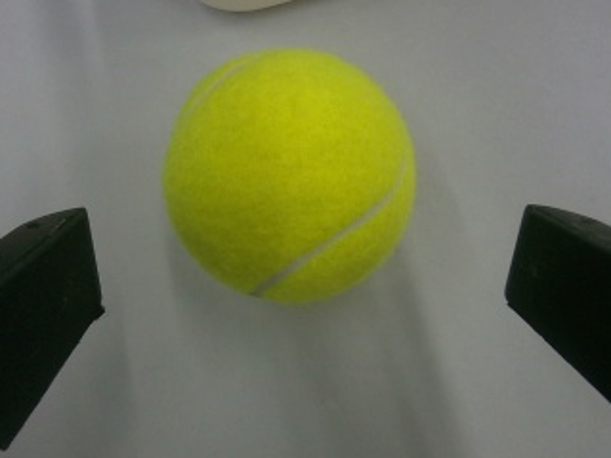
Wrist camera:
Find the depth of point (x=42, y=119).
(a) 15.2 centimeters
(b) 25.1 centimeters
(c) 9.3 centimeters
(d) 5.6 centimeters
a
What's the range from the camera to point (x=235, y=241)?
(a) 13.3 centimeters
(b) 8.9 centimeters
b
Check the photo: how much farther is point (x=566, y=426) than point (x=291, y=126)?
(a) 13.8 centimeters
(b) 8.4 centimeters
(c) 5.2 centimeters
c
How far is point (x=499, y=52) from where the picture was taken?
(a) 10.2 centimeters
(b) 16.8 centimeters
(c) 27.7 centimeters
b
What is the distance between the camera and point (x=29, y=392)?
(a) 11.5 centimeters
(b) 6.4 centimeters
b
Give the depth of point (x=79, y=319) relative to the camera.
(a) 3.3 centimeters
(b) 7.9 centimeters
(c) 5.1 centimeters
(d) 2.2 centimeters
b
